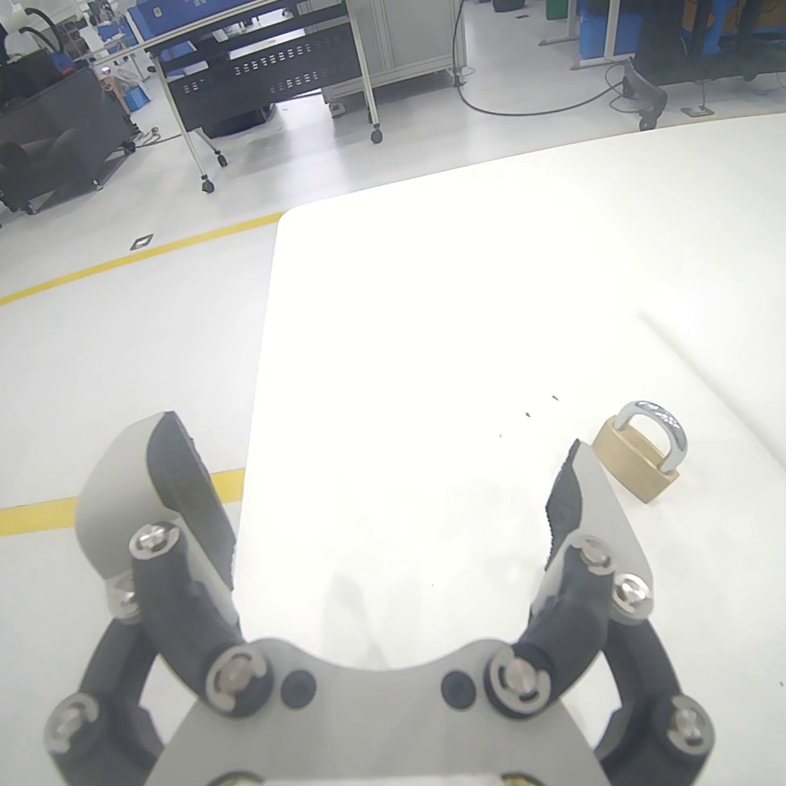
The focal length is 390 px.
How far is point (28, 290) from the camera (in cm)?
209.4
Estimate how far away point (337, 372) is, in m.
0.316
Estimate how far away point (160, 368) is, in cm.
146.0
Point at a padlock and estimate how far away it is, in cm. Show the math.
Location: (623, 451)
Edges: (615, 416), (675, 480)
Span in the image = sqrt((675 - 615)^2 + (480 - 416)^2) = 88 px
Physical span: about 4.4 cm
Depth = focal length * physical span / span in the image = 390 * 4.4 / 88 = 19.5 cm
